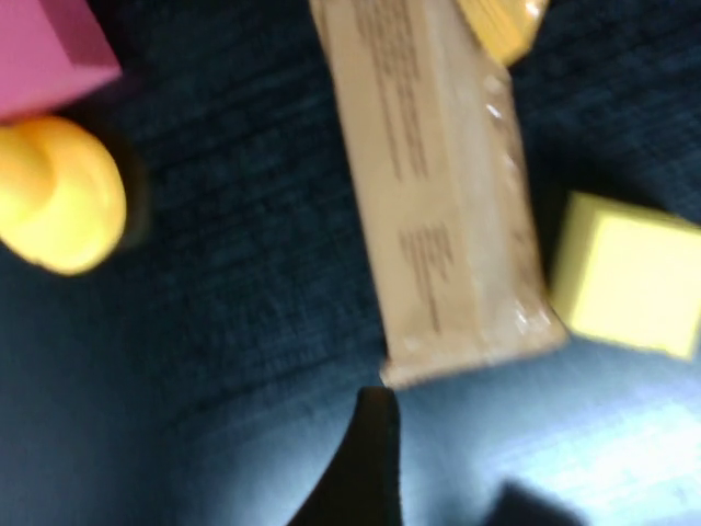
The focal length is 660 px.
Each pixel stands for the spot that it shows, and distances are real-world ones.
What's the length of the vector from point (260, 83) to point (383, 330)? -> 9.1 centimeters
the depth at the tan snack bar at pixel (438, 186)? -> 20.1 centimeters
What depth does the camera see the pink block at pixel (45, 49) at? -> 18.8 centimeters
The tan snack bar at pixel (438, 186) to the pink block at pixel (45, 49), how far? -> 11.9 centimeters
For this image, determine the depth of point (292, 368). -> 23.4 centimeters
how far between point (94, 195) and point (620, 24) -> 16.9 centimeters
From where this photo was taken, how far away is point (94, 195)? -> 21.2 centimeters
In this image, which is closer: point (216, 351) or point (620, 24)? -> Point (620, 24)
